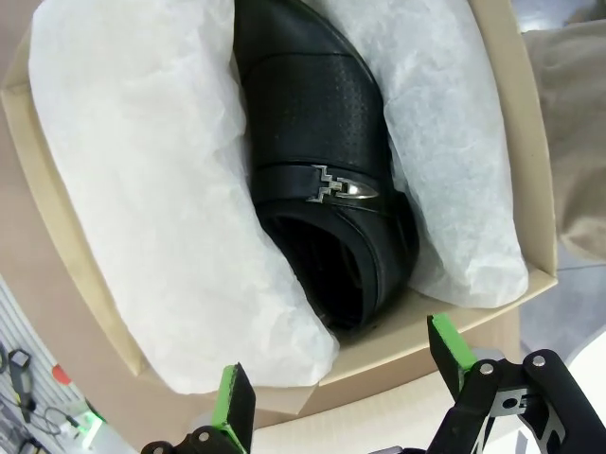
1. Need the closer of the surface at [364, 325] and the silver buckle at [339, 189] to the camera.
The silver buckle at [339, 189]
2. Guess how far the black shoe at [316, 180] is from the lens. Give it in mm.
206 mm
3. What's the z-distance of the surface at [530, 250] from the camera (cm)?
24.6 cm
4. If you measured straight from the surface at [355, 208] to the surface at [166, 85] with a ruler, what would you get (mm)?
136 mm
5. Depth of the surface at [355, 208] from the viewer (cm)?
21.3 cm
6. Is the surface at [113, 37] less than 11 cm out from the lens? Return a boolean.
False
